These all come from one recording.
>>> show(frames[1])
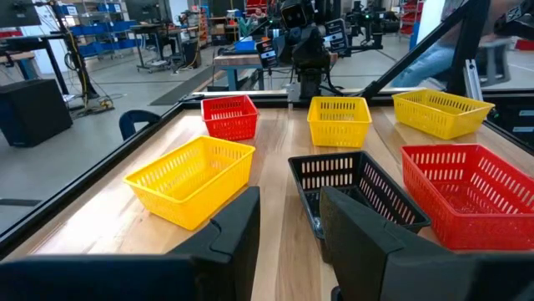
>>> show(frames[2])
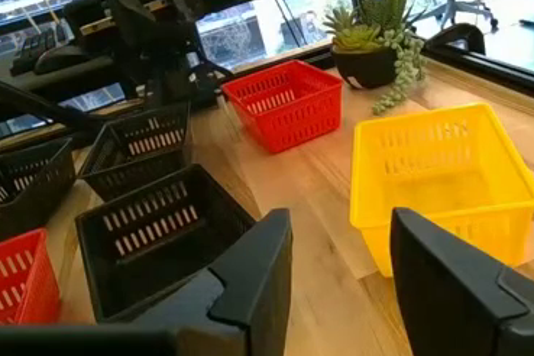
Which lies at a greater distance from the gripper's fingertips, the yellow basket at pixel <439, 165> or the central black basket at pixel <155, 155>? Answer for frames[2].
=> central black basket
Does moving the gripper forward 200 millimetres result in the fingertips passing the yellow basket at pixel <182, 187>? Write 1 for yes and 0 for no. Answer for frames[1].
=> 0
